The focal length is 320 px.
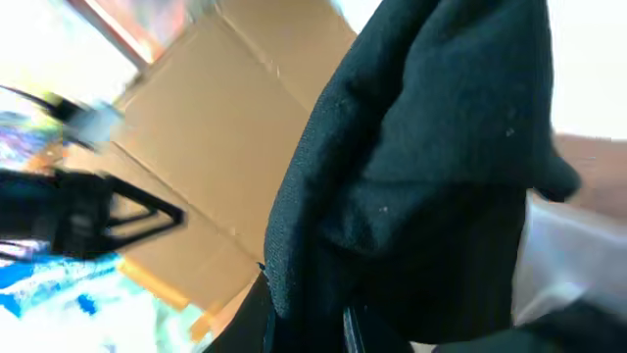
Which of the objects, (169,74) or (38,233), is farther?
(169,74)

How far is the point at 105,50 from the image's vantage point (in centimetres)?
73.9

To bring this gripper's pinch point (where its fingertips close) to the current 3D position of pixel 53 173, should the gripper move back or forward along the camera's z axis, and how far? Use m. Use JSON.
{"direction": "forward", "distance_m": 0.158}

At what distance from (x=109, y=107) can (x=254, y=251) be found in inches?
25.75

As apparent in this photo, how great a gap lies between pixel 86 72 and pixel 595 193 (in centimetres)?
98.5

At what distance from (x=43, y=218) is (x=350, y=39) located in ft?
2.428

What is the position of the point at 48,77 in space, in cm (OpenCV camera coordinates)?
(-60.4, -22.4, 72.4)

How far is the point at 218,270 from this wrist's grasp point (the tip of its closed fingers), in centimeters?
85.4

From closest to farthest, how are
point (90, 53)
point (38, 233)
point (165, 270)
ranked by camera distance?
point (38, 233)
point (90, 53)
point (165, 270)

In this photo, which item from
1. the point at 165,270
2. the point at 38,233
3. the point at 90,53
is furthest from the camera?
the point at 165,270

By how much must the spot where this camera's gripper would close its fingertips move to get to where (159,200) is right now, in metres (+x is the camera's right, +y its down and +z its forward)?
(-0.134, -0.013, 0.185)

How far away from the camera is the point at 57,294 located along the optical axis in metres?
0.846

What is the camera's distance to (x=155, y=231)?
276 mm

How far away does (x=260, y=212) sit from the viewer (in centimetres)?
86.1

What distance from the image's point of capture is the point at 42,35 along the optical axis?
70.4cm

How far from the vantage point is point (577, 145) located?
45.9 cm

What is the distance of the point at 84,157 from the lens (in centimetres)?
77.5

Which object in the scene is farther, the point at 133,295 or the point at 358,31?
the point at 133,295

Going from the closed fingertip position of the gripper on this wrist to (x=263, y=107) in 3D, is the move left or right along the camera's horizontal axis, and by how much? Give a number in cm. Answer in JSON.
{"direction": "left", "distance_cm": 12.0}

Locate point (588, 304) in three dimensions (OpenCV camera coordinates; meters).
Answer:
(0.252, 0.117, 0.286)

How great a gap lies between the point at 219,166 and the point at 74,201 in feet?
1.929

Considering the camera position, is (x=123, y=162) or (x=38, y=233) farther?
(x=123, y=162)

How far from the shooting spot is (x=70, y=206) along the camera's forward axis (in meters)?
0.239

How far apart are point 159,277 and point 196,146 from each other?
374 millimetres

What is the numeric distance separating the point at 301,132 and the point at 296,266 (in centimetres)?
76.8

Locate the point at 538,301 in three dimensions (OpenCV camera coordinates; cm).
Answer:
(23.3, 12.9, 32.2)

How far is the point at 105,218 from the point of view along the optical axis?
24.8 cm
